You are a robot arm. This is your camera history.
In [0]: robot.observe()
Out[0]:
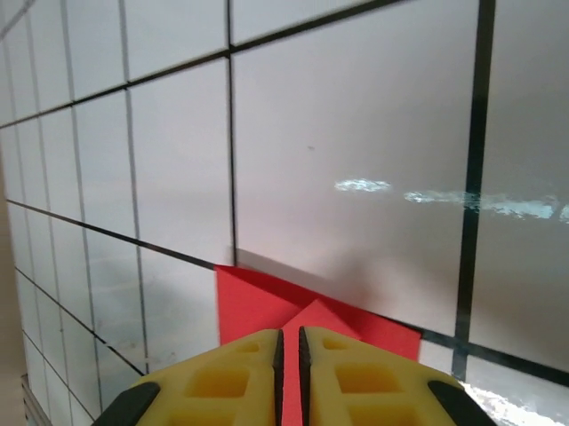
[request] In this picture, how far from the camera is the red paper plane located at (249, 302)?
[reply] Around 155 mm.
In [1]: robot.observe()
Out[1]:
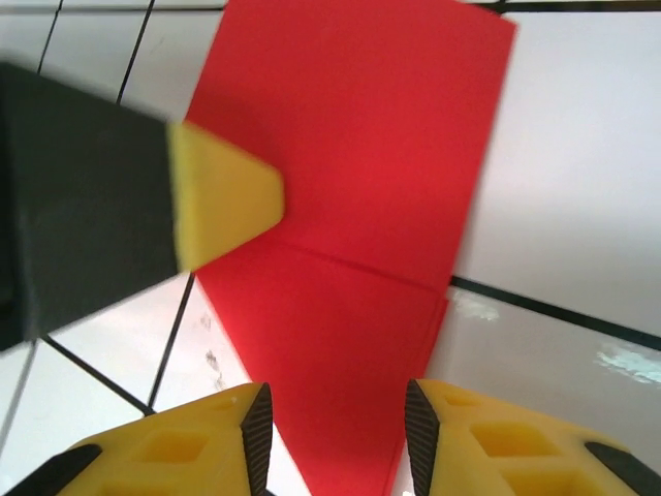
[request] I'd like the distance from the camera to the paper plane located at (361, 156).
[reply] Around 159 mm.
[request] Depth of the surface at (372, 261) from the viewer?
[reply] Around 150 mm.
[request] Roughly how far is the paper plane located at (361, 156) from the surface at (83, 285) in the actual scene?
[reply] Around 107 mm.
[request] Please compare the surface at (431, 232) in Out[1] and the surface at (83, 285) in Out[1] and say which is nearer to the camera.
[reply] The surface at (83, 285) in Out[1].
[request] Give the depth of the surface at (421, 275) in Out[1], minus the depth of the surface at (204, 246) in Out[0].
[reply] -39 mm.
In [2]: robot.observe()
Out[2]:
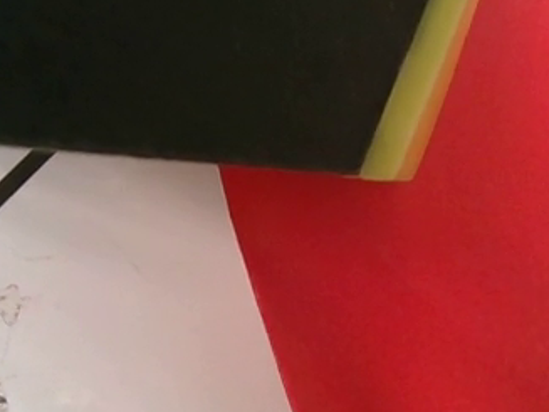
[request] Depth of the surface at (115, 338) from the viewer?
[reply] Around 120 mm.
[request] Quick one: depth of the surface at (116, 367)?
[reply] Around 118 mm.
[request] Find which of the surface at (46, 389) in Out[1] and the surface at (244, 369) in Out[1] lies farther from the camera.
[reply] The surface at (46, 389) in Out[1].
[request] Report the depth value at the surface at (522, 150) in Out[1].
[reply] Around 135 mm.
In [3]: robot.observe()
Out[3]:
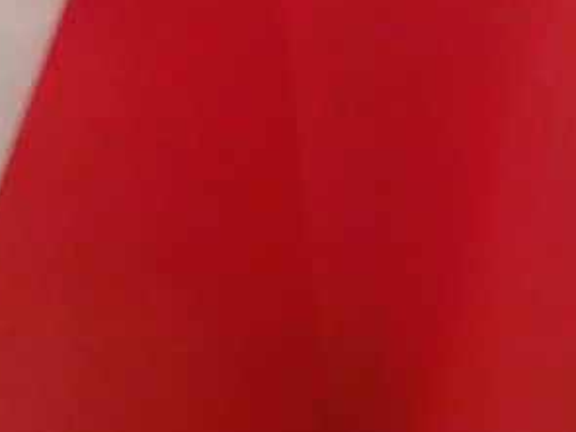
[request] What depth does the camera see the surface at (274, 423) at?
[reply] Around 87 mm.
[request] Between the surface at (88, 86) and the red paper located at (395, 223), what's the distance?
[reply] Around 35 mm.
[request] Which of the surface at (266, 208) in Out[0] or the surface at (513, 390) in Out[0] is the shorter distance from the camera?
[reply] The surface at (513, 390) in Out[0].
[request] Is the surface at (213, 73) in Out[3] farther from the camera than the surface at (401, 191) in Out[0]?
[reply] No.
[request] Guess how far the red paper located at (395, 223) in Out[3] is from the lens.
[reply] Around 81 mm.
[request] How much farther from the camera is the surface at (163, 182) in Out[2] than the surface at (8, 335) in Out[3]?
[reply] 50 mm.
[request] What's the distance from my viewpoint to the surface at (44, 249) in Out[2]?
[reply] Around 127 mm.
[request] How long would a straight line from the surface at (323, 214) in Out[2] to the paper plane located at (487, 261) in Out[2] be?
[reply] Around 33 mm.
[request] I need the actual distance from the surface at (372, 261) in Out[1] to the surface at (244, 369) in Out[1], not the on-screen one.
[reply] Around 72 mm.
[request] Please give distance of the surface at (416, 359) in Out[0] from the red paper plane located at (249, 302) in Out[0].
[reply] Around 73 mm.
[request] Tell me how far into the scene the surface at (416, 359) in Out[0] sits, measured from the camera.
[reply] Around 110 mm.
